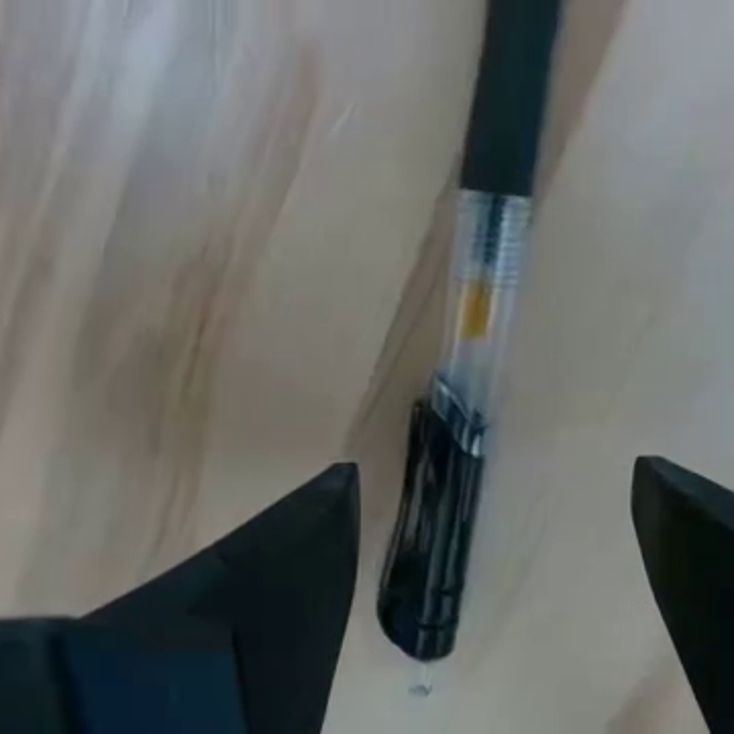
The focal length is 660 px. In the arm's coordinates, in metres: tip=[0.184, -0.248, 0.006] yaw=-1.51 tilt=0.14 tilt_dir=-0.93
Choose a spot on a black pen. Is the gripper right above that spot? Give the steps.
Black pen: pixel (467, 368)
Spot straight below the gripper: (485, 471)
Gap right in the picture ≈ -0.003 m
Gap up in the picture ≈ 0.018 m
Picture right, in the arm's axes = (cos(yaw), sin(yaw)) = (cos(-1.51), sin(-1.51)) = (0.061, -0.998)
Picture up, in the arm's axes = (-sin(yaw), cos(yaw)) = (0.998, 0.061)
Move = gap right × picture right + gap up × picture up = -0.003 × (0.061, -0.998) + 0.018 × (0.998, 0.061) = (0.018, 0.004) m
New position = tip + move = (0.184, -0.248) + (0.018, 0.004) = (0.202, -0.244) m
Length of the move = √(0.018² + 0.004²) = 0.018 m
Lined up (within 0.02 m)? 0.018 < 0.02, so yes
